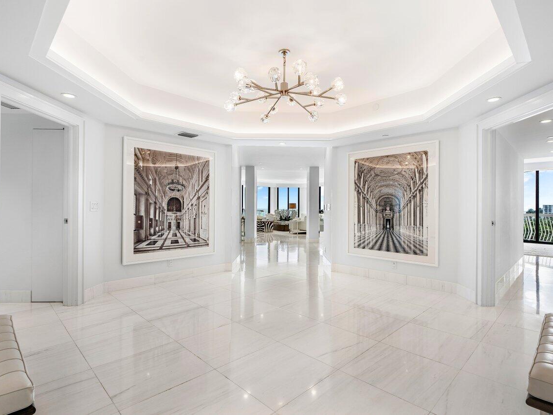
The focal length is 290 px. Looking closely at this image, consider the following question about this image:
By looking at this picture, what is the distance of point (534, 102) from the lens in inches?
119

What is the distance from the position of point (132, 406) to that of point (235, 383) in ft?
2.20

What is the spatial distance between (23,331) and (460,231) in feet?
18.3

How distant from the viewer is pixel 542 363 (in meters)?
1.54

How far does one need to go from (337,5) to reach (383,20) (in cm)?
51

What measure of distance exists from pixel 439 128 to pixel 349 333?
337 centimetres

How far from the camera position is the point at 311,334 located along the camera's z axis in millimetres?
2970

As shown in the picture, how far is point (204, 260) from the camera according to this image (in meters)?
5.57

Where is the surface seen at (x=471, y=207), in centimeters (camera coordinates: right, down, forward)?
(272, 0, 405)

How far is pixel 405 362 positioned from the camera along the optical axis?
7.95ft

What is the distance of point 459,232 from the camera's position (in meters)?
4.35

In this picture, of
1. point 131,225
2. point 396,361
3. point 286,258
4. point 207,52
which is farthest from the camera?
point 286,258

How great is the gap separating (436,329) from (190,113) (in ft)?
14.8

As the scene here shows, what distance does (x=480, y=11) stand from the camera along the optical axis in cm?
248

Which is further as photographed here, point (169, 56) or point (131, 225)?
point (131, 225)

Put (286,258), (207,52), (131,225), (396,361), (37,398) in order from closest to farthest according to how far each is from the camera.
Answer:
(37,398) → (396,361) → (207,52) → (131,225) → (286,258)

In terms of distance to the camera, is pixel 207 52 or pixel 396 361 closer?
pixel 396 361

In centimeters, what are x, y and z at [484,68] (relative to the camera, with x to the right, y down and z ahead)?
(220, -147, 307)

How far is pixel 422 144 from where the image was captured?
4662 millimetres

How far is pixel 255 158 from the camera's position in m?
8.58

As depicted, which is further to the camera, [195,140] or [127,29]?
[195,140]

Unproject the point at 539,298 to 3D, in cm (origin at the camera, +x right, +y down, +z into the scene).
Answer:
(381, 132, 420)

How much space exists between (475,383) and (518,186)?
219 inches
